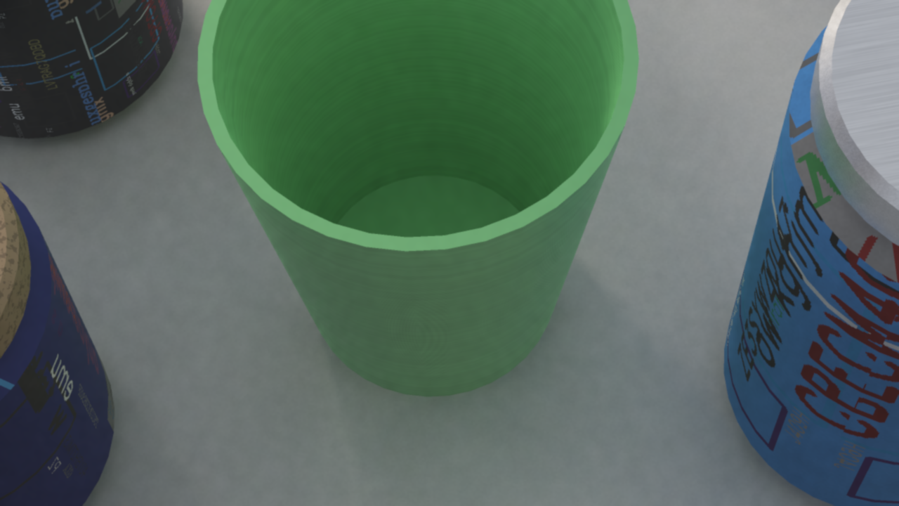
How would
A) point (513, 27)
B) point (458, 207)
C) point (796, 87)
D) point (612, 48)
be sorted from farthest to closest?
point (458, 207) > point (513, 27) > point (612, 48) > point (796, 87)

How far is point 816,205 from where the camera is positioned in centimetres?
35.9

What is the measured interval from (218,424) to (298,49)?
9.9 cm

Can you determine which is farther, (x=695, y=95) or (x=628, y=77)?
(x=695, y=95)

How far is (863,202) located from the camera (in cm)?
34.7

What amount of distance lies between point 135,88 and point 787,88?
172mm

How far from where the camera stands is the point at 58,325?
0.408 meters

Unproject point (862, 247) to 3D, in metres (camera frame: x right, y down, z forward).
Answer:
(0.076, -0.001, 0.354)

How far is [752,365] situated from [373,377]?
0.310 ft

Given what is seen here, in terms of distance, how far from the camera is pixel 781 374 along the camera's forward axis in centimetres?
42.0

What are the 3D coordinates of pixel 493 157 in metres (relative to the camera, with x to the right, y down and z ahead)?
(0.011, -0.024, 0.485)

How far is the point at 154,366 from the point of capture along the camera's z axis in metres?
0.481

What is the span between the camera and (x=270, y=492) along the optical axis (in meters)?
0.466

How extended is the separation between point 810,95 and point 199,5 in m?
0.215

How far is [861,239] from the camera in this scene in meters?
0.354

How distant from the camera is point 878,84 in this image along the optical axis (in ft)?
1.141

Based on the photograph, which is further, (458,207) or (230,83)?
(458,207)

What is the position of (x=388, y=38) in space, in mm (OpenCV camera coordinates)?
(-14, -50, 451)

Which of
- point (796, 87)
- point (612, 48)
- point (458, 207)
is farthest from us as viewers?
point (458, 207)

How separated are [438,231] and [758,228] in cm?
10.6

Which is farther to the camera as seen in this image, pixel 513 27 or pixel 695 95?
pixel 695 95

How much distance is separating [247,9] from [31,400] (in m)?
0.094

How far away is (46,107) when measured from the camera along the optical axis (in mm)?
491
